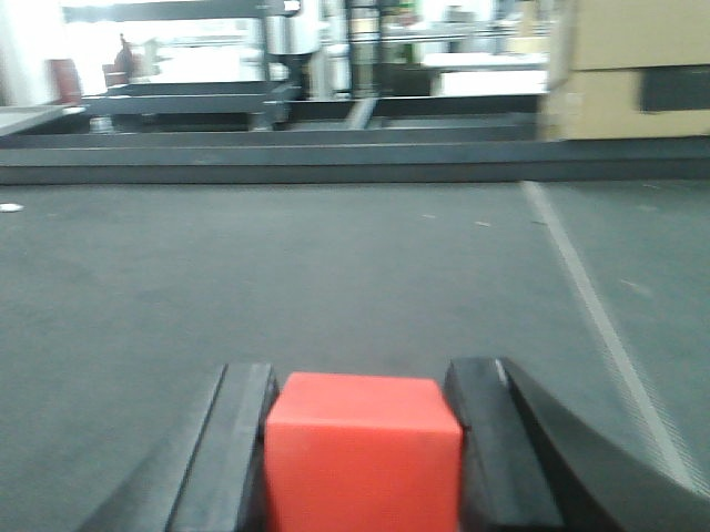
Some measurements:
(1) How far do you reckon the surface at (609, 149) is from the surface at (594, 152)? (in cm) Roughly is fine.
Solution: 3cm.
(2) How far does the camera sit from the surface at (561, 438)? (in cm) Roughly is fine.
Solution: 8cm.
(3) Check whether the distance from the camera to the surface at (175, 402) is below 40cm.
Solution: No.
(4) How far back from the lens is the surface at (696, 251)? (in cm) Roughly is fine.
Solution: 77cm.
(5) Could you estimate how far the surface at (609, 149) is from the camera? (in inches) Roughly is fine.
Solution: 40in.
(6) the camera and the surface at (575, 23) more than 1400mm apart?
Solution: No.
